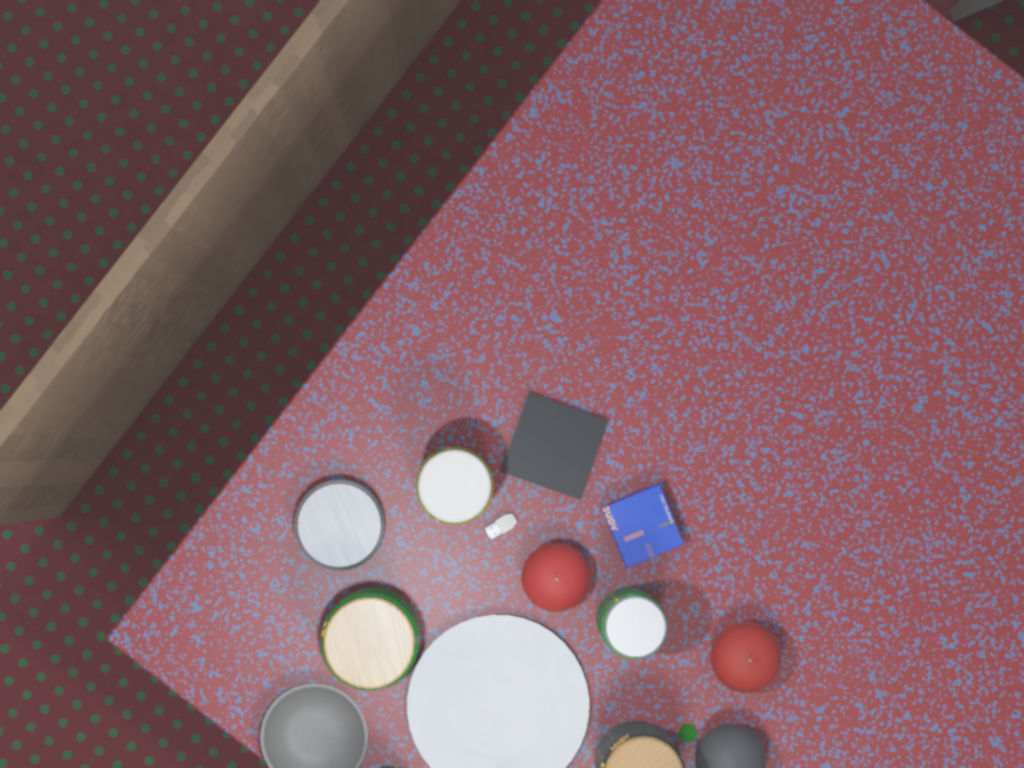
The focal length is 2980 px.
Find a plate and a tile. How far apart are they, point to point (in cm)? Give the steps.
Plate: at (498, 697), depth ≈ 281.3 cm
Tile: at (554, 446), depth ≈ 281.4 cm
Offset across the image ≈ 24.3 cm
Depth offset = 281.4 − 281.3 = 0.1 cm
Total distance = √(offset across the image² + depth offset²) = √(24.3² + 0.1²) = 24.3 cm
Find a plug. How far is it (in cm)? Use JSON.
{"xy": [501, 525], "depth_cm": 281.0}
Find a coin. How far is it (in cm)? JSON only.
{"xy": [687, 733], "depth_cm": 281.6}
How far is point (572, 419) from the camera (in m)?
2.81
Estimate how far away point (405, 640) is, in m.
2.69
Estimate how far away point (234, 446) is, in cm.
355.7
